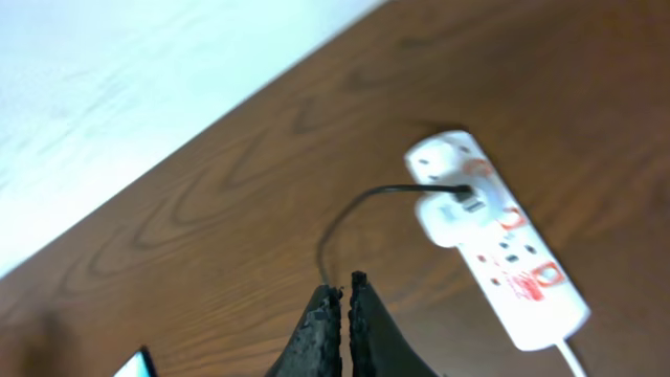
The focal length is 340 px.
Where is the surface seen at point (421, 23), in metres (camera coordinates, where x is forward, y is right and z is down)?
(0.409, 0.108, -0.198)

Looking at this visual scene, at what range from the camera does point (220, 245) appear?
0.467 meters

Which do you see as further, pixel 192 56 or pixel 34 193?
pixel 34 193

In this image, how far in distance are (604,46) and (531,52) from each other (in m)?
0.061

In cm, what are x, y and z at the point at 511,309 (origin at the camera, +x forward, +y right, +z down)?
(29.2, 15.5, 10.6)

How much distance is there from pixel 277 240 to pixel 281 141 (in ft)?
0.432

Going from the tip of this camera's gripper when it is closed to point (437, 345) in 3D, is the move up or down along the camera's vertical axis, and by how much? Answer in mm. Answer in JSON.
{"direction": "down", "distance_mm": 120}

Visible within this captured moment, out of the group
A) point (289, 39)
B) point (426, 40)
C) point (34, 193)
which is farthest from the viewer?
point (34, 193)

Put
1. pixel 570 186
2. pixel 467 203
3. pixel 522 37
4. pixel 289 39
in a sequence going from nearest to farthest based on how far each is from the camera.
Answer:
pixel 467 203 < pixel 570 186 < pixel 522 37 < pixel 289 39

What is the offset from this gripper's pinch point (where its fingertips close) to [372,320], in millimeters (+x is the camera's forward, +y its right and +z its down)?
(-25, 9, -7)

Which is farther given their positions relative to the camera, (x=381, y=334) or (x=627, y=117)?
(x=627, y=117)

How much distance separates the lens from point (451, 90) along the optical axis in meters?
0.377

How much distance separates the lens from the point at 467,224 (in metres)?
0.288

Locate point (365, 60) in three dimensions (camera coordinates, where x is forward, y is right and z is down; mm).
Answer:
(431, 43, -161)

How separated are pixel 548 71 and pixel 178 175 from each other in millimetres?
505

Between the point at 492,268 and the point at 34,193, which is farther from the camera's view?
the point at 34,193

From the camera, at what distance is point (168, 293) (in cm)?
48.9

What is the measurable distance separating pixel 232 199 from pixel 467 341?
0.334 metres

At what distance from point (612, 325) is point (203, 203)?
1.580 ft

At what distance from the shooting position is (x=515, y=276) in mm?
293

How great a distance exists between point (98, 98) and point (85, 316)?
0.375m

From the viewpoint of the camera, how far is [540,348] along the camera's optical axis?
0.295 meters

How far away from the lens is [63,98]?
0.387m

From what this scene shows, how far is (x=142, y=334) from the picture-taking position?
494mm

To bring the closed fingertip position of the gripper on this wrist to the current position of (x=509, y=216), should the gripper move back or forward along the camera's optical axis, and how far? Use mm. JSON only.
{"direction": "forward", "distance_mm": 213}

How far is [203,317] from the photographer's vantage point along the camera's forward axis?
0.454m

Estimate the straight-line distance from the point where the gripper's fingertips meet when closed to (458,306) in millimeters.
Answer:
278
